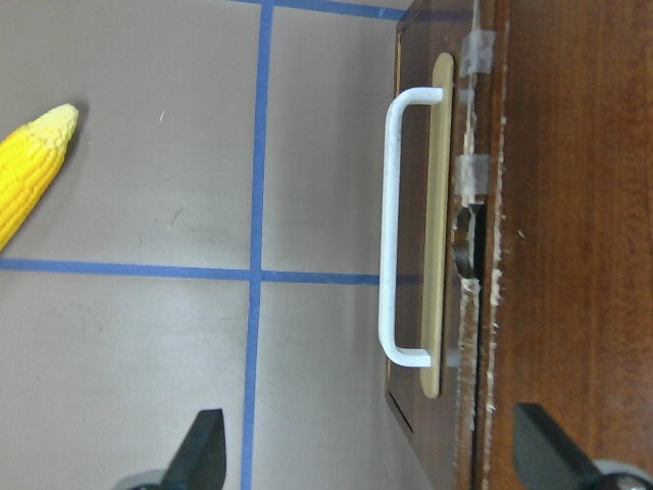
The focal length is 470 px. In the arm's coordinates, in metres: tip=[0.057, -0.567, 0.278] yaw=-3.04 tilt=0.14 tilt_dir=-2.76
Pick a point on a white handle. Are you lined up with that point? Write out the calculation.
White handle: pixel (422, 96)
Going straight down, the gripper lands at: (304, 287)
Gap right in the image ≈ 0.059 m
Gap up in the image ≈ 0.135 m
Image right, in the arm's axes = (cos(yaw), sin(yaw)) = (cos(-3.04), sin(-3.04)) = (-0.995, -0.101)
Image up, in the arm's axes = (-sin(yaw), cos(yaw)) = (0.101, -0.995)
Move = gap right · image right + gap up · image up = 0.059 · (-0.995, -0.101) + 0.135 · (0.101, -0.995) = (-0.045, -0.140) m
Goal = tip + move = (0.057, -0.567) + (-0.045, -0.140) = (0.012, -0.707) m
Length of the move = √((-0.045)² + (-0.140)²) = 0.147 m
Lined up (within 0.02 m)? 0.147 ≥ 0.02, so no
